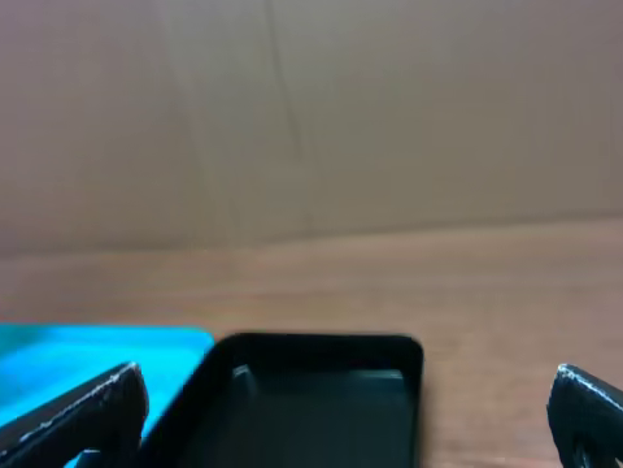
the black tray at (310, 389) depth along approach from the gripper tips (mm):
202
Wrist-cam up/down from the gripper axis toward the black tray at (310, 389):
down
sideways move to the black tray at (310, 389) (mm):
left by 31
